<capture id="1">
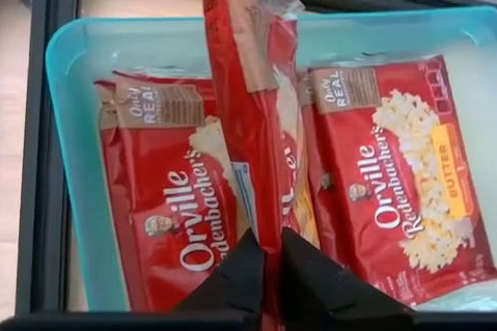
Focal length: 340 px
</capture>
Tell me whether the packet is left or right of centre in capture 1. right
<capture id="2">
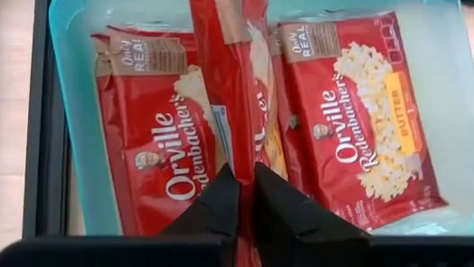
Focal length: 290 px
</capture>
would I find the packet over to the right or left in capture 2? right
